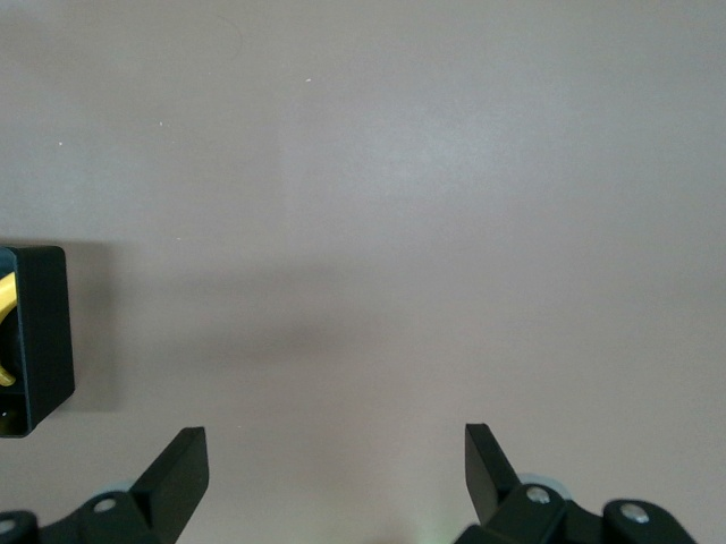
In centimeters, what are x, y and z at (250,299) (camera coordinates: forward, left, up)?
(62.1, 16.4, -3.7)

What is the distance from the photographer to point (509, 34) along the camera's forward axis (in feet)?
1.856

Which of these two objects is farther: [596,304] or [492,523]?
[596,304]

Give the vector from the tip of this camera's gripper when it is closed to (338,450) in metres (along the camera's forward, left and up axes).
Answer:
(0.496, 0.030, -0.207)

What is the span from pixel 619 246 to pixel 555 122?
0.641 feet

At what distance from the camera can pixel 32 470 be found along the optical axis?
0.661m

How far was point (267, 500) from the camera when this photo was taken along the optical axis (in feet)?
2.206

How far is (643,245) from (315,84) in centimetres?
50.3

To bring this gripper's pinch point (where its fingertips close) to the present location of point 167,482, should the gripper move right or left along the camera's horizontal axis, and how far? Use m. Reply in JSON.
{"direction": "left", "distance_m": 0.043}

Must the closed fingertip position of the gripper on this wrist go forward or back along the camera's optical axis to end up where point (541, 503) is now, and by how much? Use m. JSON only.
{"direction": "back", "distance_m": 0.063}

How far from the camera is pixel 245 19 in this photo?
0.562m

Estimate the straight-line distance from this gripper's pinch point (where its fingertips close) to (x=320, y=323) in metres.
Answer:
0.467

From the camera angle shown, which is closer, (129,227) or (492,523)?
(492,523)

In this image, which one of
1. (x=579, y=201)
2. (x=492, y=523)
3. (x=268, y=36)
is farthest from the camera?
(x=579, y=201)

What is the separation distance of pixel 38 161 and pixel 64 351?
0.262 m

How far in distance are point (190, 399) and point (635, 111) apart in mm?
743

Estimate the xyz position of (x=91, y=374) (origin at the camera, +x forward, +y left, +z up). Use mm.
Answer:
(637, 402, -148)

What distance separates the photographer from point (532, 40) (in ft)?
1.860

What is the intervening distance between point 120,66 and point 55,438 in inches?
21.50

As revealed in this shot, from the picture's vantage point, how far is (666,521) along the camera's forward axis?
93mm

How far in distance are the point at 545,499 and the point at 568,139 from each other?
58.6 centimetres

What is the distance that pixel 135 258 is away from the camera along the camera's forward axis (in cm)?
61.1

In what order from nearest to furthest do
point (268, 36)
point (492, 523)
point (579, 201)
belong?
1. point (492, 523)
2. point (268, 36)
3. point (579, 201)

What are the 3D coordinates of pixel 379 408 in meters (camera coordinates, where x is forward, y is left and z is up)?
(0.649, -0.020, -0.200)

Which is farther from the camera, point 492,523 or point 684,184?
point 684,184

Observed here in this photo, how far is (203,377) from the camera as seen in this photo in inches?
25.19

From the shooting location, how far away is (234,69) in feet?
1.874
